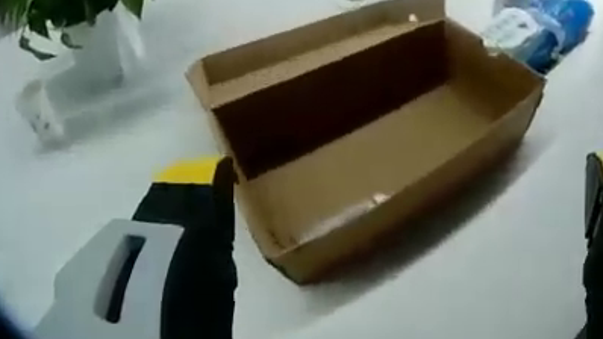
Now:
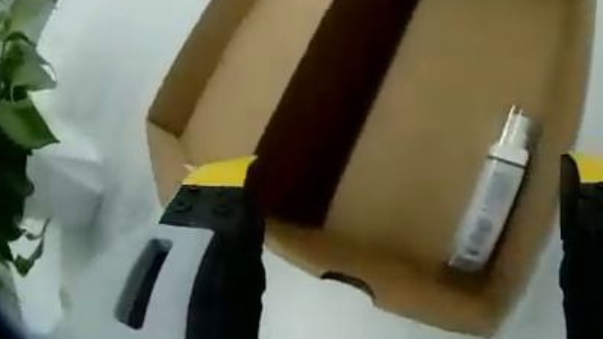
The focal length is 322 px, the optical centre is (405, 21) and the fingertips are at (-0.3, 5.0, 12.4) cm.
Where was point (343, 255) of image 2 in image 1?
[249, 202]
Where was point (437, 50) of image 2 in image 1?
[390, 135]
